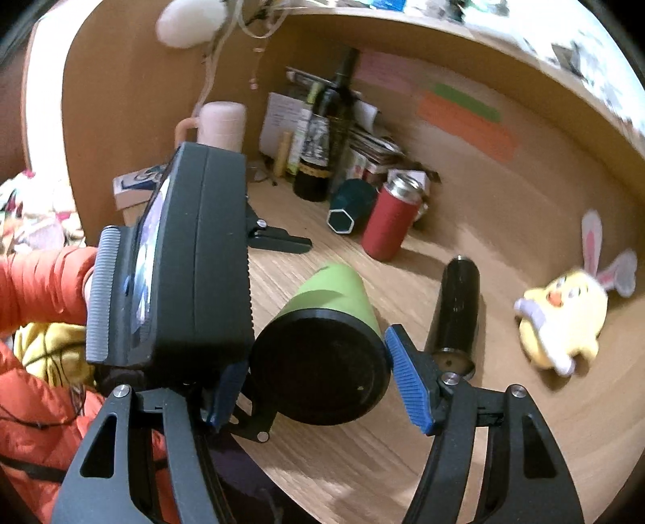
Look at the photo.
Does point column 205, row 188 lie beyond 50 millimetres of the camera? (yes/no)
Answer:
yes
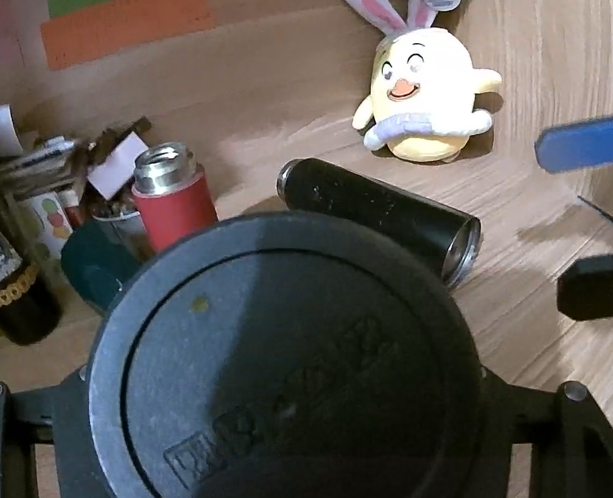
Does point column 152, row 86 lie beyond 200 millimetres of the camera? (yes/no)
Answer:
yes
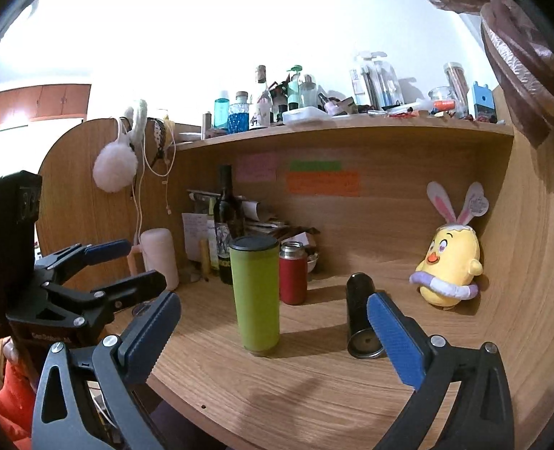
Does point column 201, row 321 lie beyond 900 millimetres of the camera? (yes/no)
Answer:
no
